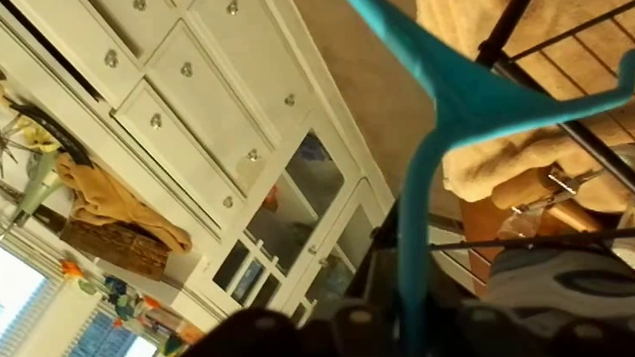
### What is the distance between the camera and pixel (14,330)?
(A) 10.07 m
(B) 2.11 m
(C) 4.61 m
B

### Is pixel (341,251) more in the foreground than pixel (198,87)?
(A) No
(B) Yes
A

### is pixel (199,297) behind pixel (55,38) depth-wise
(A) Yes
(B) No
A

